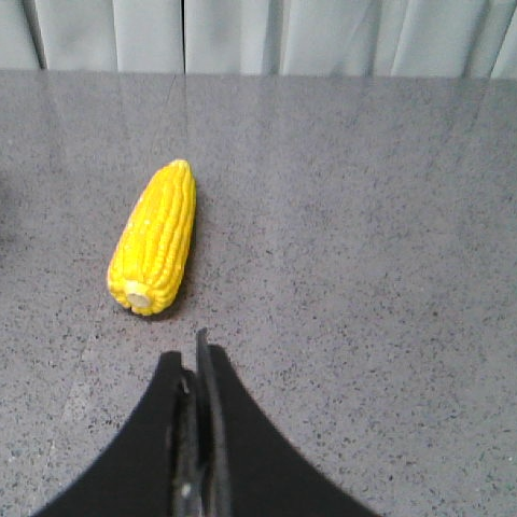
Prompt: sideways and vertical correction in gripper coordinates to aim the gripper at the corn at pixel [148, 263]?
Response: Left: 3 cm, then down: 7 cm.

